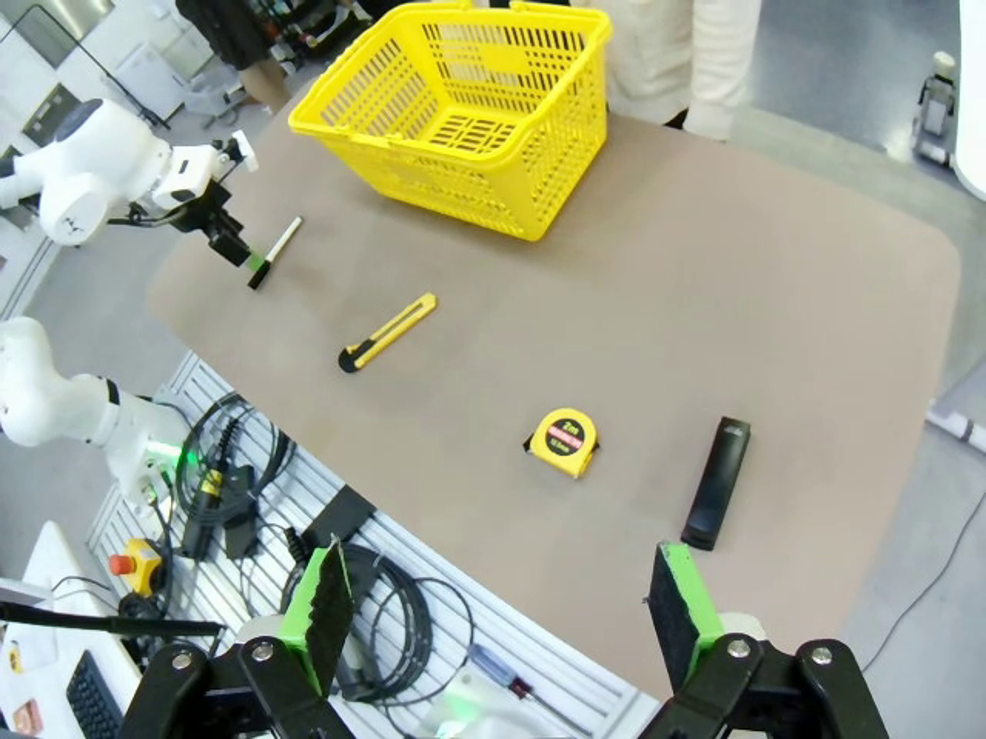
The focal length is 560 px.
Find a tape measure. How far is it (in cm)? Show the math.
Pixel: (566, 439)
Edges: (539, 423), (592, 452)
Span in pixels = sqrt((592 - 539)^2 + (452 - 423)^2) = 60 px
Physical span ≈ 6.0 cm
Depth = focal length * physical span / span in pixels = 560 * 6.0 / 60 = 56.0 cm
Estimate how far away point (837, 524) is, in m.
0.44
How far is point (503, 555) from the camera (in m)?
0.54
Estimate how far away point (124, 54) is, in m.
2.77
